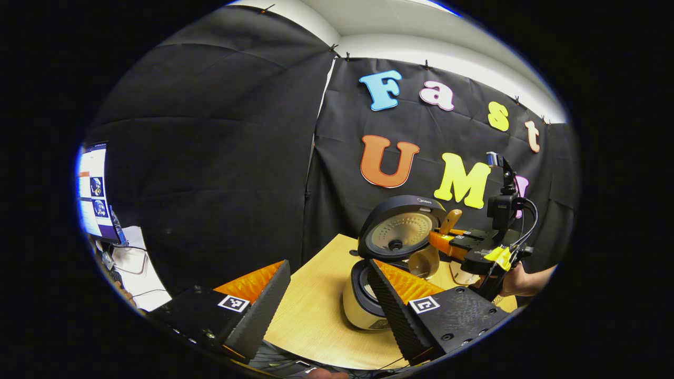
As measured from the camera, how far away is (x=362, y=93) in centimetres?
85.6

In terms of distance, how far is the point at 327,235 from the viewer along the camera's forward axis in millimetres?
983

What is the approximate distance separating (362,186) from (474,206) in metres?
0.68

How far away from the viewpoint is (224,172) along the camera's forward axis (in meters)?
0.53

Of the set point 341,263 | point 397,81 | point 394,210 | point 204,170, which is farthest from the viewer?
point 397,81

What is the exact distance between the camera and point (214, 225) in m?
0.53

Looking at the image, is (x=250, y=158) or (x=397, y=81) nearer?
(x=250, y=158)

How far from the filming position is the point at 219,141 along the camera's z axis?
47.6 centimetres

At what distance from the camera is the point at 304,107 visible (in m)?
0.77

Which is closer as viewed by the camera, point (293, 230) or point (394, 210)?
point (394, 210)

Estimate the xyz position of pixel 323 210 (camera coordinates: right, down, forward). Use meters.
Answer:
(-0.082, 0.124, 0.981)

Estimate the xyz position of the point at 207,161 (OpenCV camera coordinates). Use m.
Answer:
(-0.462, -0.122, 0.462)

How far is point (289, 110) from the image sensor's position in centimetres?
70.0

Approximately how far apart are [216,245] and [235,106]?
0.64 metres

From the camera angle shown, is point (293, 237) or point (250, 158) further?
point (293, 237)

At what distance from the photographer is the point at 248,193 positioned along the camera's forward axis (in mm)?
656

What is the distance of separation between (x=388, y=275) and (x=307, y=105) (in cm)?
92.1

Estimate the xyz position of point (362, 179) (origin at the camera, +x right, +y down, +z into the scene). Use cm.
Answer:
(13.8, -7.5, 91.3)

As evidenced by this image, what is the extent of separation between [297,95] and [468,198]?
1.11 m

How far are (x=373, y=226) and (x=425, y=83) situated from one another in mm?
1022

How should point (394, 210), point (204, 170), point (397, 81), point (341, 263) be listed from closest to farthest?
point (394, 210), point (204, 170), point (341, 263), point (397, 81)

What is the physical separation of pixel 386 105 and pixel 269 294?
1037 millimetres

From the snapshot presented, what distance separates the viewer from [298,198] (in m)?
0.94
